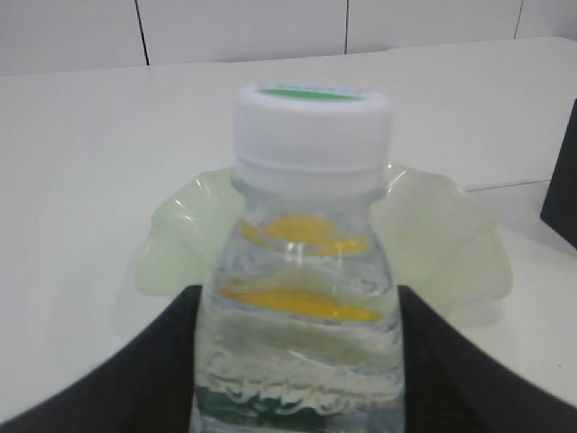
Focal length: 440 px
How far into the scene is the wavy green plate at (433, 234), counting from the camera?
Answer:
Looks like 309 mm.
How far from the camera would you say the point at (368, 76) is?
Answer:
About 767 mm from the camera.
quick check: the point at (178, 280) or the point at (551, 230) closer to cam?
Answer:
The point at (178, 280) is nearer the lens.
Roughly how far is the point at (114, 41) from the wavy green plate at (433, 234) in the actual scene?
Answer:
749 mm or so.
Let me know the depth of the point at (214, 129).
Answer:
Looks like 571 mm.
If I drew a straight line from the point at (159, 349) to the point at (368, 76), how long would it be?
Answer:
My estimate is 742 mm.
How far is the point at (114, 41) from where the picture was taken?
Answer:
About 833 mm.
Depth of the point at (159, 349) from the viewer?
Answer:
About 86 mm from the camera.
